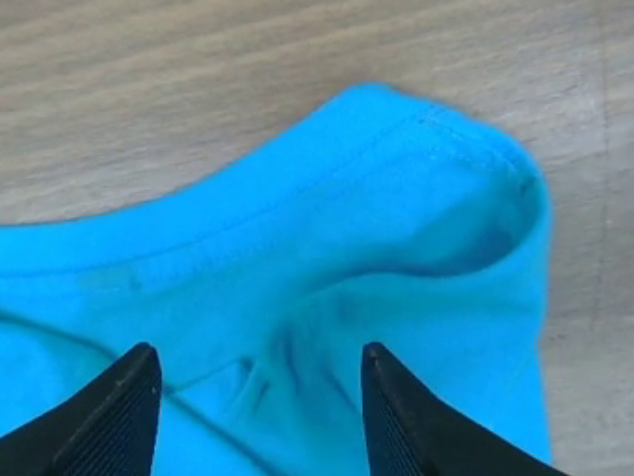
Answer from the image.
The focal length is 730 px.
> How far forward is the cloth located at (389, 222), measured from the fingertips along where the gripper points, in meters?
~0.050 m
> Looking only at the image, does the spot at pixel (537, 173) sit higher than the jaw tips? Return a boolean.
true
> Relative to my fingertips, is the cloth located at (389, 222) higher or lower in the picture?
higher
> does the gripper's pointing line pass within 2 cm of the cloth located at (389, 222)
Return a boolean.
false
